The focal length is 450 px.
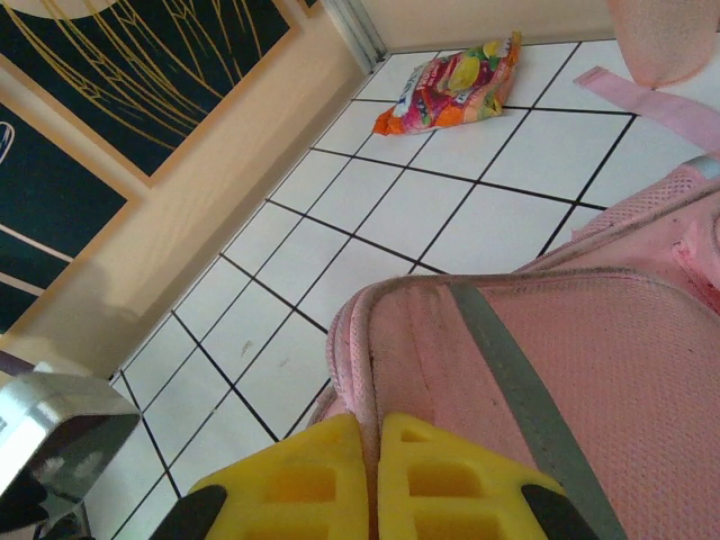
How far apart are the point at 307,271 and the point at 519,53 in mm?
336

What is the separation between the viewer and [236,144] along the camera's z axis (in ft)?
2.197

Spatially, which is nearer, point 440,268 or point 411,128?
point 440,268

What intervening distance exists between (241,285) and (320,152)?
0.222 metres

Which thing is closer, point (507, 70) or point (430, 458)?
point (430, 458)

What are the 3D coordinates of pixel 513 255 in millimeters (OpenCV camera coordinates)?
(124, -15, 359)

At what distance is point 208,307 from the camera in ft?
1.819

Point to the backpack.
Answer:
[585,371]

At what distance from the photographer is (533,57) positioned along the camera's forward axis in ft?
1.602

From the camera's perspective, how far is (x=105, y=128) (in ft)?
1.851

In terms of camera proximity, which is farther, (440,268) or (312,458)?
(440,268)

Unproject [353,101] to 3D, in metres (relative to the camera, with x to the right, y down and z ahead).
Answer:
(-0.009, -0.257, 0.659)

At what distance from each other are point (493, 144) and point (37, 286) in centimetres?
58.6

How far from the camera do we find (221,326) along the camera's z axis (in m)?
0.517

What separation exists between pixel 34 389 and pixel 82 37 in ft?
1.795

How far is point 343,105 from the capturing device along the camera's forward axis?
67.0 centimetres

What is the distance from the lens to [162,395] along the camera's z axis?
503mm

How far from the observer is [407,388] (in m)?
0.106
